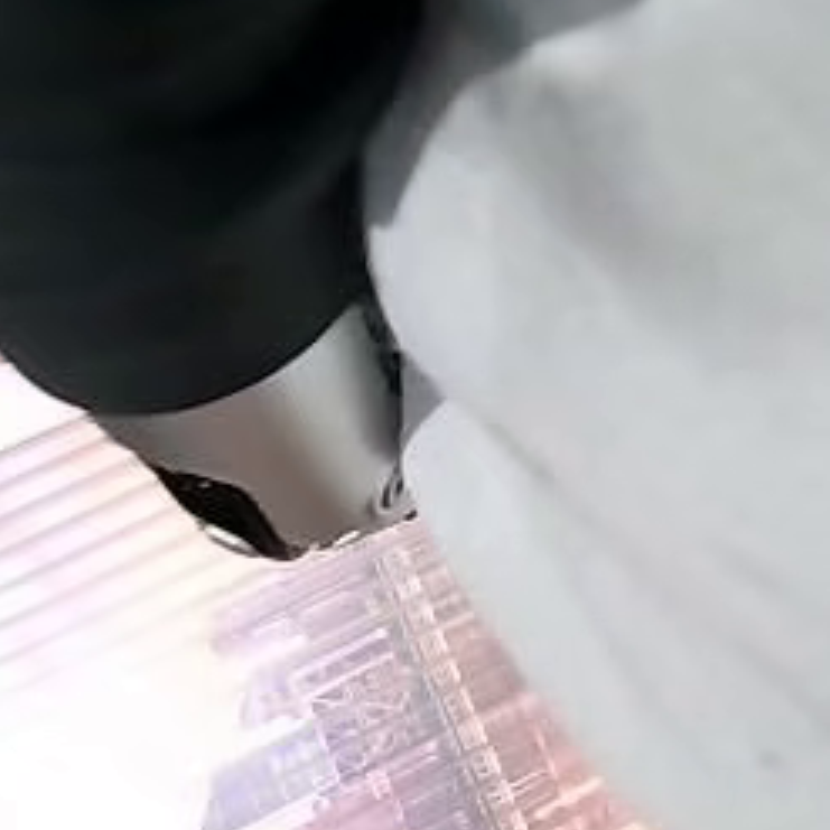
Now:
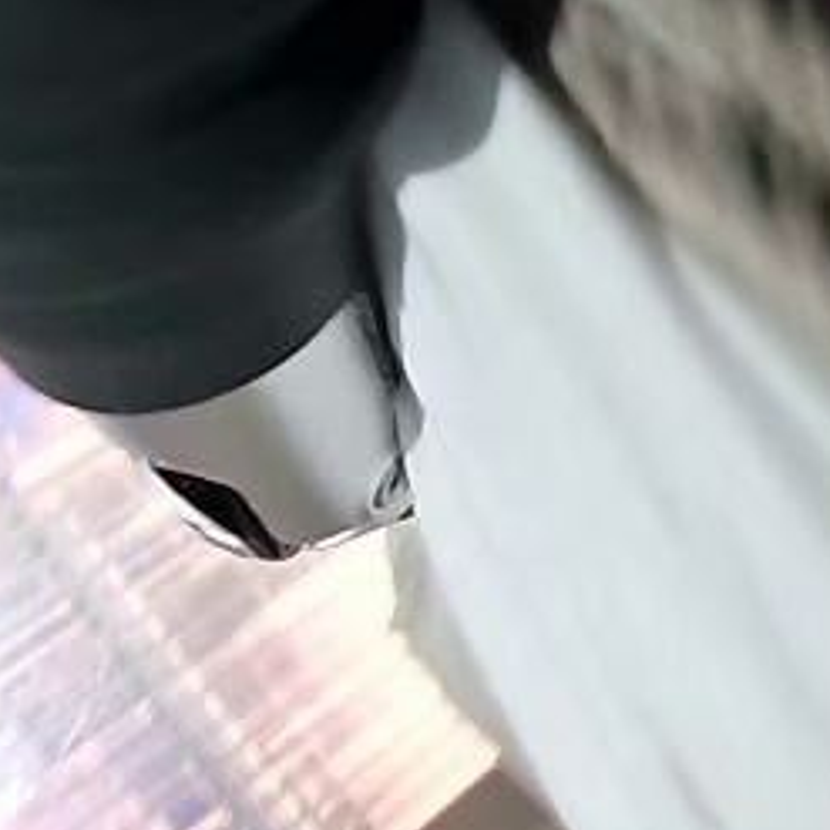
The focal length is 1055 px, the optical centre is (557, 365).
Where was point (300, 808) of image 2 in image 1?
out of view
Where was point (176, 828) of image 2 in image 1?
out of view
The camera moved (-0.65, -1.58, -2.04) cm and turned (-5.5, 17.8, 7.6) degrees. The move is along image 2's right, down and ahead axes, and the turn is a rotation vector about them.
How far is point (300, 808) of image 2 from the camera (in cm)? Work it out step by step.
Match in image 1: out of view, so can't triangulate
Depth ~ 134.8 cm
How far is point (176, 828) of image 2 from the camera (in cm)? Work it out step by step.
Match in image 1: out of view, so can't triangulate
Depth ~ 130.2 cm
